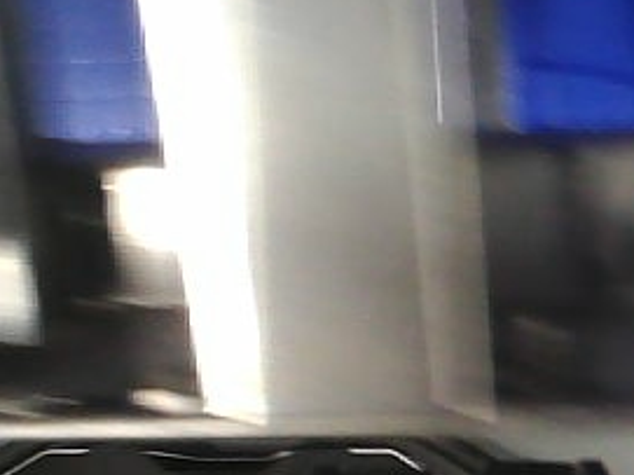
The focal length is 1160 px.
point x=221, y=36 vs point x=61, y=148 nearer: point x=221, y=36
depth to point x=419, y=134 (centimetres): 19.3
point x=244, y=148 camera range (centimetres): 19.7
